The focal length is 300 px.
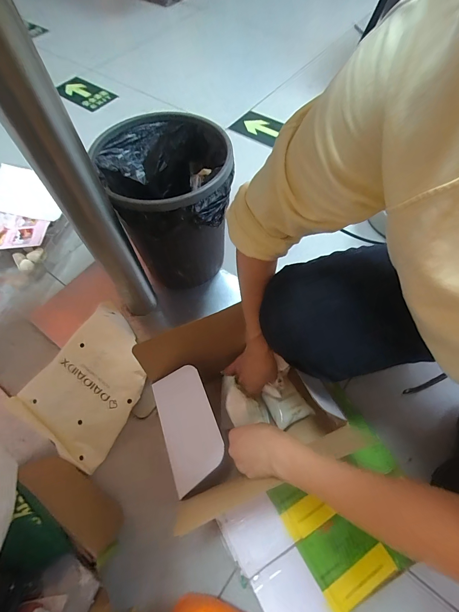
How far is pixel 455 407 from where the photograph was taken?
2.072 ft

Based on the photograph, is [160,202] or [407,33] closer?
[407,33]

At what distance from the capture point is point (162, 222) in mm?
537

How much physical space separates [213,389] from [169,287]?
304 millimetres

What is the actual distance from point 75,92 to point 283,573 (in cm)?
188.9

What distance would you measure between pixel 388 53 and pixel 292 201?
136mm

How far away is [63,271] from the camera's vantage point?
2.837 feet

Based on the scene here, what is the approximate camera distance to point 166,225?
1.776 ft

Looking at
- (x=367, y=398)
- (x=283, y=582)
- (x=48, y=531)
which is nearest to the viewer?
(x=48, y=531)

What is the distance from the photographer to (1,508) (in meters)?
0.42

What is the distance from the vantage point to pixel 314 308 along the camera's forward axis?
1.137 feet

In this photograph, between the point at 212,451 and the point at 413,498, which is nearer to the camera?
the point at 413,498

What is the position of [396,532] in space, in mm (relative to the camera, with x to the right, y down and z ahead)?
(138, 187, 250)

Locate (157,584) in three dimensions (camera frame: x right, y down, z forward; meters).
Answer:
(-0.122, 0.472, 0.514)

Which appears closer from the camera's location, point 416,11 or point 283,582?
point 416,11

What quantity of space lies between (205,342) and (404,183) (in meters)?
0.42

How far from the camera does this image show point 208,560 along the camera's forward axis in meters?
0.53

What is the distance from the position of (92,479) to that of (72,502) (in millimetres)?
56

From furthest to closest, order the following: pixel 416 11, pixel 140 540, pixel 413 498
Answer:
pixel 140 540, pixel 413 498, pixel 416 11

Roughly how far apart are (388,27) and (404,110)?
51 millimetres

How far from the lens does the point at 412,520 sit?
241 mm

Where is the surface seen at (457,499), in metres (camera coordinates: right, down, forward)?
(0.186, 0.158, 0.247)

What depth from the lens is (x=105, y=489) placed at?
0.58 m
